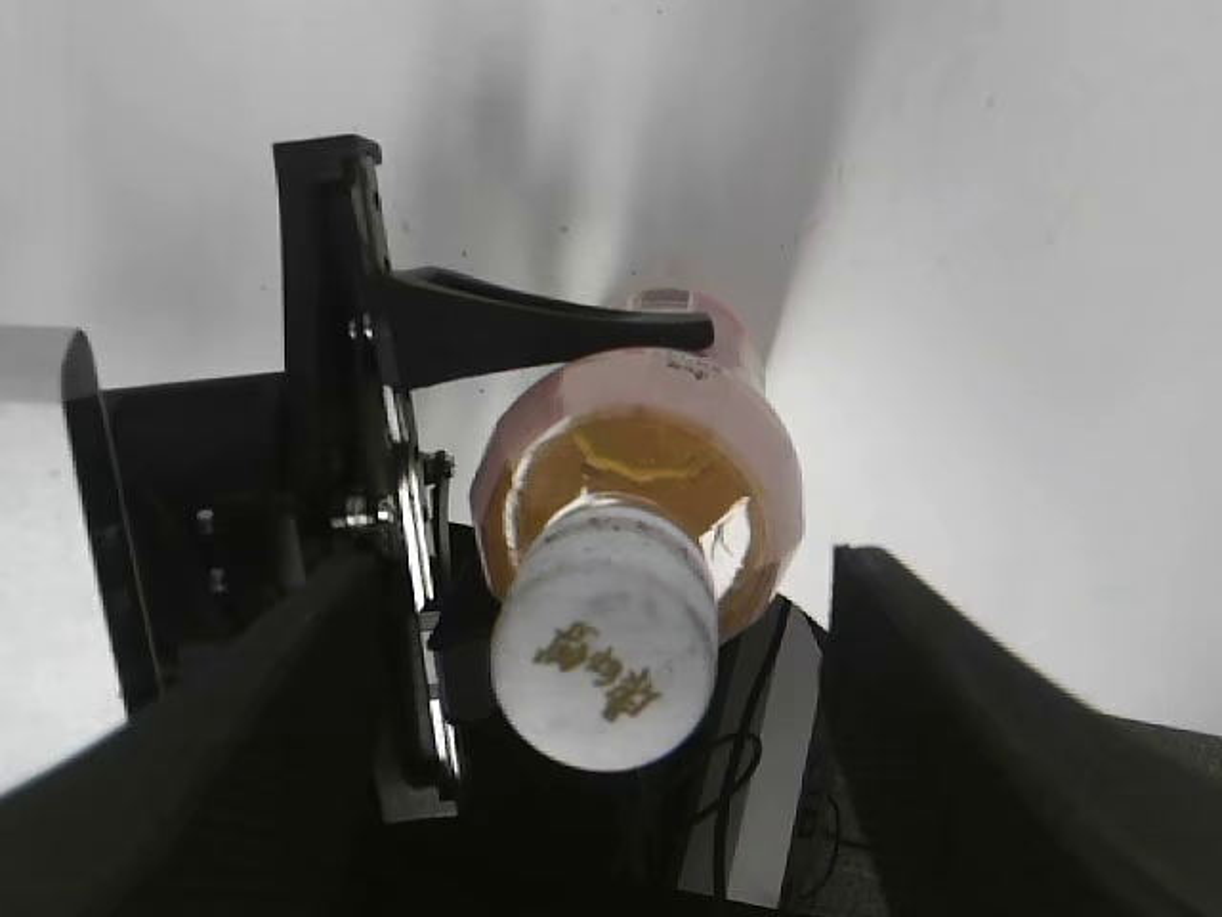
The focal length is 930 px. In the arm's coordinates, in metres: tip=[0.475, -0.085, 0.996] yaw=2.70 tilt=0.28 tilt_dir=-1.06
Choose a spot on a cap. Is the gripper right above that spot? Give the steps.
Cap: pixel (606, 656)
Where the gripper would land: (607, 618)
Gap right in the picture ≈ 0.000 m
Gap up in the picture ≈ -0.004 m
Picture right, in the arm's axes = (cos(yaw), sin(yaw)) = (cos(2.70), sin(2.70)) = (-0.904, 0.427)
Picture up, in the arm's axes = (-sin(yaw), cos(yaw)) = (-0.427, -0.904)
Move = gap right × picture right + gap up × picture up = 0.000 × (-0.904, 0.427) + (-0.004) × (-0.427, -0.904) = (0.002, 0.004) m
New position = tip + move = (0.475, -0.085) + (0.002, 0.004) = (0.477, -0.081) m
Length of the move = √(0.002² + 0.004²) = 0.004 m
Lined up (within 0.02 m)? 0.004 < 0.02, so yes
